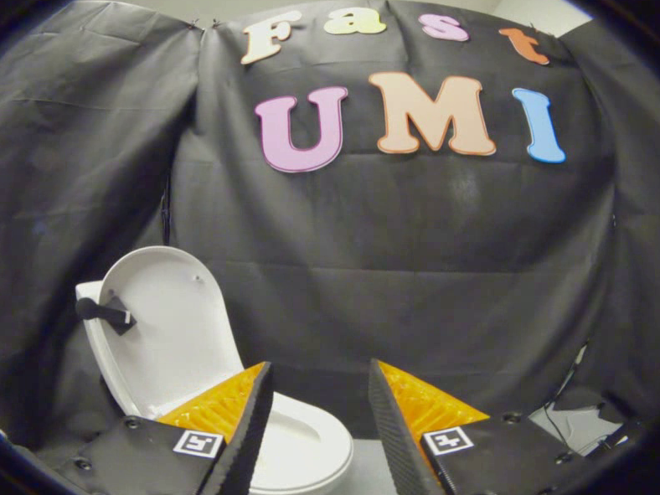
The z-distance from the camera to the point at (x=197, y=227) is 83.5 centimetres.
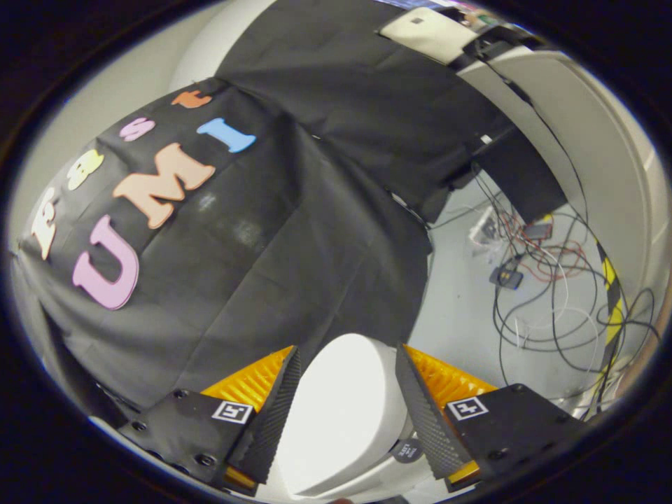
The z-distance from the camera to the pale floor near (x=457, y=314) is 67.4 centimetres.
